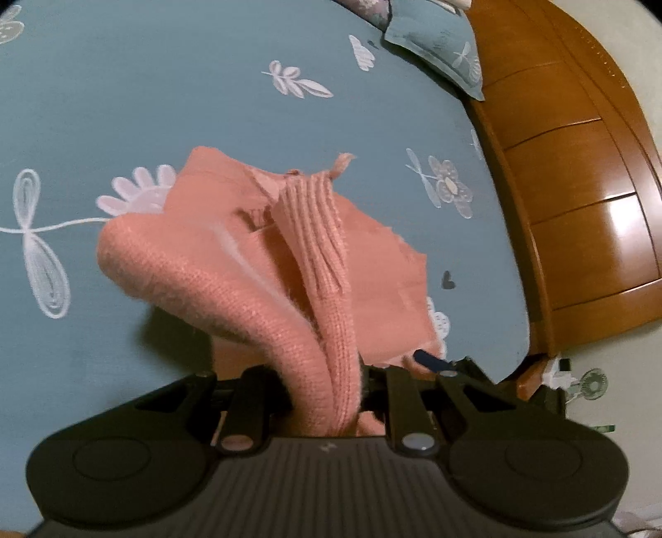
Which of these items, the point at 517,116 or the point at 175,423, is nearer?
the point at 175,423

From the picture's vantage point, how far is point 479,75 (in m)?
0.753

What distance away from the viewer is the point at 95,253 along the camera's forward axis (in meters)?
0.193

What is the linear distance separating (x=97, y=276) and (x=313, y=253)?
198 millimetres

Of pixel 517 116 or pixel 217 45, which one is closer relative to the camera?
pixel 217 45

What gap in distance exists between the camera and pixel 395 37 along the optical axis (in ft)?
1.966

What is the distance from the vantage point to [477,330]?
1.746 ft

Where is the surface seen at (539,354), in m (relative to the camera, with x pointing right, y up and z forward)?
(0.605, -0.214, 0.713)

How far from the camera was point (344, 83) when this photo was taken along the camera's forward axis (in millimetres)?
456

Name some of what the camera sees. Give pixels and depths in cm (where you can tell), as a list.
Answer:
- blue floral bedsheet [166,104]: 25.4 cm
- pink knit sweater [265,265]

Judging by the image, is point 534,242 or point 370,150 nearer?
point 370,150

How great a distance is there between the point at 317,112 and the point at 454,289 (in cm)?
36.2

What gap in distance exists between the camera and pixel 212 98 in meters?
0.291

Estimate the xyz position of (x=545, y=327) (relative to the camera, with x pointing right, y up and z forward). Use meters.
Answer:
(0.596, -0.131, 0.687)

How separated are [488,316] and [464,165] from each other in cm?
38.7

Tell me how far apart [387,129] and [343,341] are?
505 mm

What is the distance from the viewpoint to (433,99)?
2.317 feet

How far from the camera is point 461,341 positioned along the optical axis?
1.590ft
